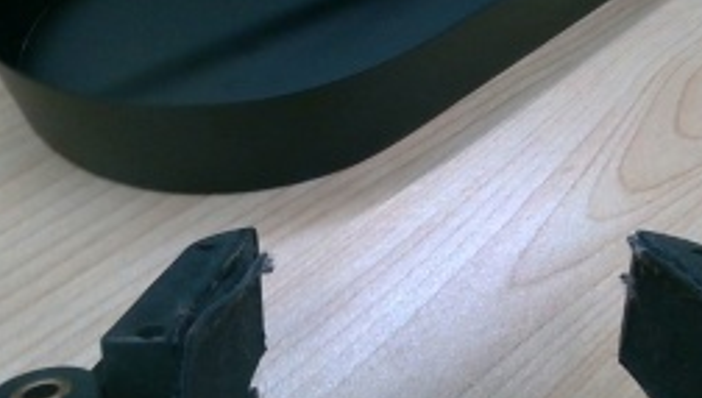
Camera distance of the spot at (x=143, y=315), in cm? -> 7.4 cm.
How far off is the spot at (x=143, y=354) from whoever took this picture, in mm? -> 69 mm.
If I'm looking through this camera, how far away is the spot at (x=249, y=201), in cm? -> 16.3 cm.
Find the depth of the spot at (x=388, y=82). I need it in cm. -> 15.7 cm.
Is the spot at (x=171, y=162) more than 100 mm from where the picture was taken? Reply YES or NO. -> YES.
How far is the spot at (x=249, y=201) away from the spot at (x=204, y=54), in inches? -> 2.6 in.
